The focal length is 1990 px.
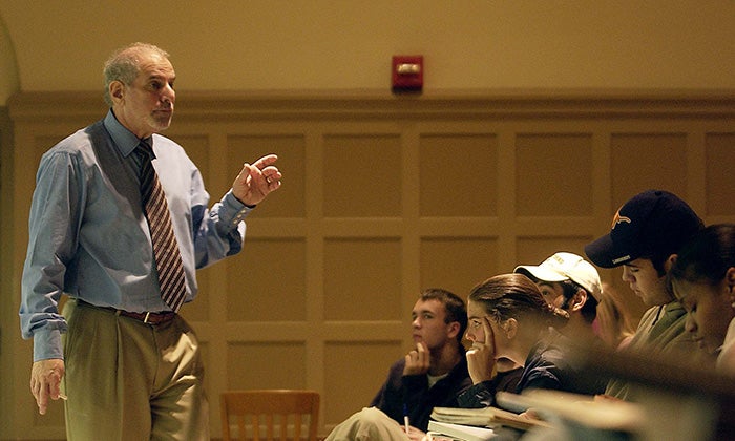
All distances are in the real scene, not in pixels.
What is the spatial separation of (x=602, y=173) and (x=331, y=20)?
1.56 meters

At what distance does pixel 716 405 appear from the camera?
1.37 meters

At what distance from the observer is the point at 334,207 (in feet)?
32.8

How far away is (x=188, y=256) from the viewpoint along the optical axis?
5.64 m

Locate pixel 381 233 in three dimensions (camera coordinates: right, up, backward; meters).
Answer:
(0.07, -0.07, -9.96)

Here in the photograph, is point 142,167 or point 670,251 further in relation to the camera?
point 142,167

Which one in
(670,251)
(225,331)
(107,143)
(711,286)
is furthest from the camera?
(225,331)

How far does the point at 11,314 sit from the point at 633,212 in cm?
580

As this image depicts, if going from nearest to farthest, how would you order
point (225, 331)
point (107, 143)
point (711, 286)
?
point (711, 286) → point (107, 143) → point (225, 331)

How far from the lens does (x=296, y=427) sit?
6629 millimetres

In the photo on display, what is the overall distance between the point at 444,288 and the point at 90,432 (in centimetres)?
490

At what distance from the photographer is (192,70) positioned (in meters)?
9.94

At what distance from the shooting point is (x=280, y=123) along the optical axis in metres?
9.94

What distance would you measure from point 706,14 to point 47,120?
333cm

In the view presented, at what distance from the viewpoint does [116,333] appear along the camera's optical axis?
206 inches

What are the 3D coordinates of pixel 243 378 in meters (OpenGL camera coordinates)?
(-0.62, -0.79, -9.90)

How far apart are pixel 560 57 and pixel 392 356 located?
1.72 meters

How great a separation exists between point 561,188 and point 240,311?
1.72 metres

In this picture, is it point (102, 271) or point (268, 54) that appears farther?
point (268, 54)

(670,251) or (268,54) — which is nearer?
(670,251)

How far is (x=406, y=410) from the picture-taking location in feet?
22.6

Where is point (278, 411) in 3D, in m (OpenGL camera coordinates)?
(-0.31, -0.67, -6.97)

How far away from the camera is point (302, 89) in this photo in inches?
392
